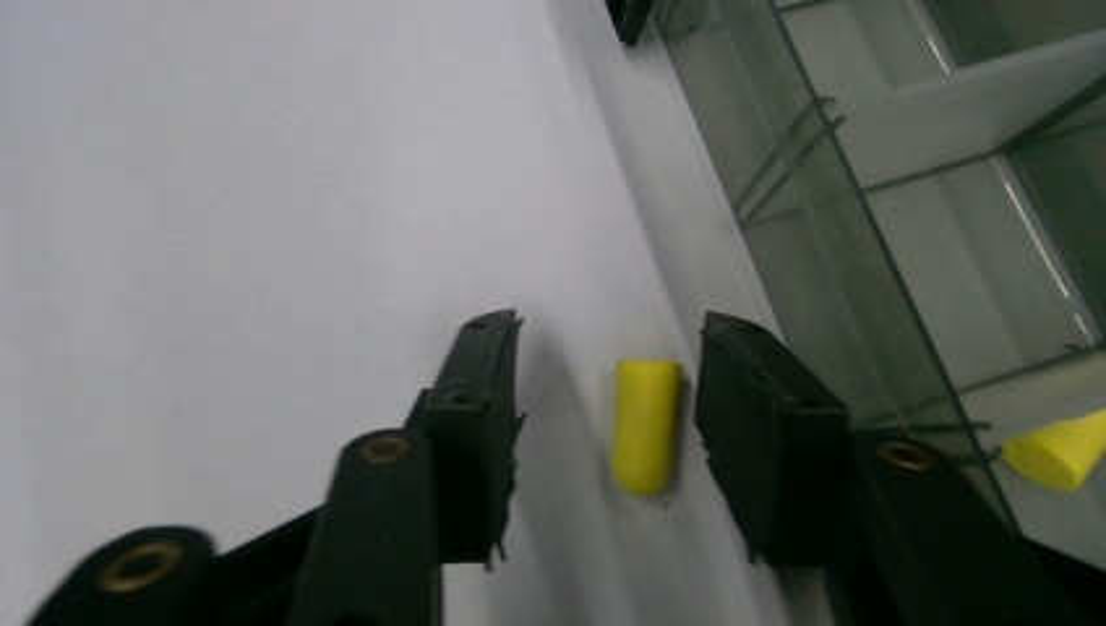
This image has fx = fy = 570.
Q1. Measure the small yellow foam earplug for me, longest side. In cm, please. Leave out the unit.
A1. 2.4

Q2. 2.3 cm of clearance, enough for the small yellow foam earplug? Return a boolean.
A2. True

